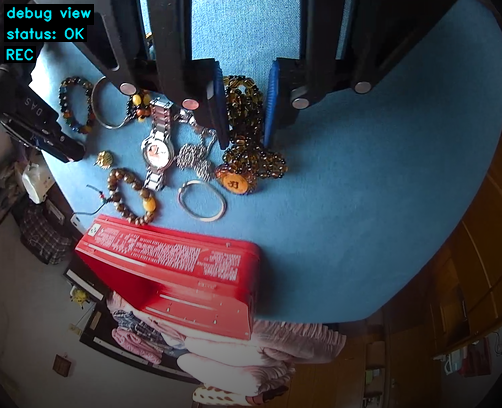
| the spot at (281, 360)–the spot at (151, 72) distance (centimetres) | 136.8 |
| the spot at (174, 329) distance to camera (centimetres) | 112.2 |
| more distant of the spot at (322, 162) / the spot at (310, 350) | spot at (310, 350) |
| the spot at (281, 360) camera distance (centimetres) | 97.4 |
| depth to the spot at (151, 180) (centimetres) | 16.6 |
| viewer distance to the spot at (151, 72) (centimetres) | 5.6 |
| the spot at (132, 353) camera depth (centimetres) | 168.3 |
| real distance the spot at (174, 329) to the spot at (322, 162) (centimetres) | 142.0 |
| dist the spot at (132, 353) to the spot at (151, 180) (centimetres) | 272.2 |
